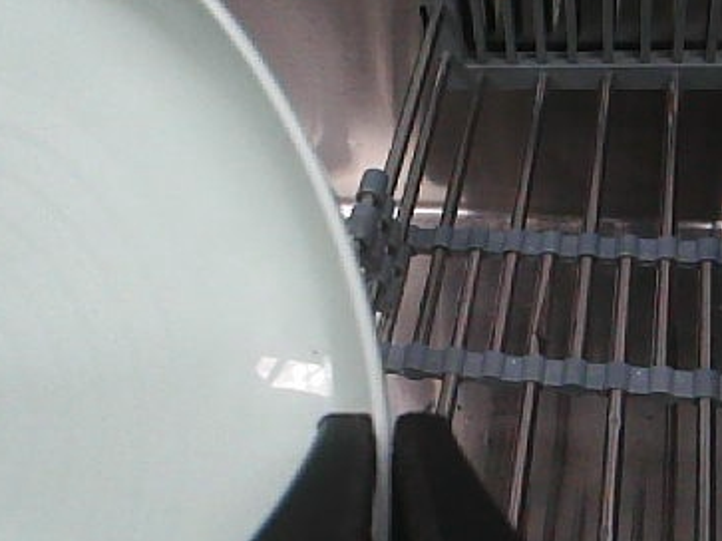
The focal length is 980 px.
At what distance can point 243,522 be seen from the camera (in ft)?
0.489

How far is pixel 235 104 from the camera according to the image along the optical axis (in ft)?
0.480

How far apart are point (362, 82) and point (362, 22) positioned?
0.034 meters

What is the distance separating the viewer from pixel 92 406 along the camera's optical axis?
0.160 metres

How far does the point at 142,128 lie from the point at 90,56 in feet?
0.051

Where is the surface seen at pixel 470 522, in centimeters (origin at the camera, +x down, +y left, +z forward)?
(2.3, -1.0, 9.0)

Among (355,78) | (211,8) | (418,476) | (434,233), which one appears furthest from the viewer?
(355,78)

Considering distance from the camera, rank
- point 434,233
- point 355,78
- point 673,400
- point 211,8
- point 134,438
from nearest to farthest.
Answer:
point 211,8, point 134,438, point 673,400, point 434,233, point 355,78

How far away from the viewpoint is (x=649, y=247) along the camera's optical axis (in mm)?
441

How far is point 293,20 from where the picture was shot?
55.4 cm

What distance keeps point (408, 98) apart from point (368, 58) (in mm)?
70

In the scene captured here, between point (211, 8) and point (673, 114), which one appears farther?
point (673, 114)

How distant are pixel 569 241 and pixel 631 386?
0.283 feet

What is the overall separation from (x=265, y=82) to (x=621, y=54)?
1.290ft

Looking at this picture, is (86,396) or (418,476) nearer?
(418,476)

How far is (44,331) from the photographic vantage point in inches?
6.42

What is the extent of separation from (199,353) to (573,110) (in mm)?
387

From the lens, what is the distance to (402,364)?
1.461ft

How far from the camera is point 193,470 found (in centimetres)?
15.3

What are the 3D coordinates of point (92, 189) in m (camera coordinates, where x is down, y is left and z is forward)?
(-0.013, 0.044, 0.161)

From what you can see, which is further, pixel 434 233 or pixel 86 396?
pixel 434 233

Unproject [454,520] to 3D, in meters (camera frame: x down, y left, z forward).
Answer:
(0.023, -0.009, 0.090)

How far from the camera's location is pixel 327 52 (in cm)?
55.5
